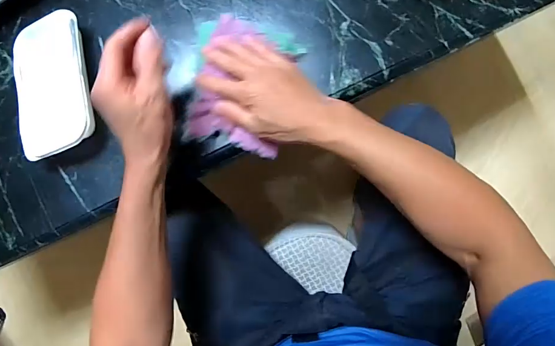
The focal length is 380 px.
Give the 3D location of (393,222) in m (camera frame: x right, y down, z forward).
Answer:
(0.161, 0.071, 0.503)

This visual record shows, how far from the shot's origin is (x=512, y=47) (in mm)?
925

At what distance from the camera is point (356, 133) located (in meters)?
0.369

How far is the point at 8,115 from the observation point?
457mm

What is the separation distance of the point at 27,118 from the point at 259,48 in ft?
1.041

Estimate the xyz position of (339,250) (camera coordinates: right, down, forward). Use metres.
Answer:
(0.107, 0.135, 0.627)

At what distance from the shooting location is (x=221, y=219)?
1.955 ft

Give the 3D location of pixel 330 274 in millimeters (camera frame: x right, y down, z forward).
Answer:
(91, 174, 620)

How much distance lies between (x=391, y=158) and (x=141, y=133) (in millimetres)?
238

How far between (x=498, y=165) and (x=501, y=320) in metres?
0.872

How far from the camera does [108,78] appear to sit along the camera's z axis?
1.022 feet

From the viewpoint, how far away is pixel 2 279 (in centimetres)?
94.1

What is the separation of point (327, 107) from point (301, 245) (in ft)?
1.044

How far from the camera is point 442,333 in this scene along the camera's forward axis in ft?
1.411

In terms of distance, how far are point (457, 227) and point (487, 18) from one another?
303 millimetres

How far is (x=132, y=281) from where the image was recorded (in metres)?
0.336

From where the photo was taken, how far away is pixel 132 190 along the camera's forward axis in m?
0.339
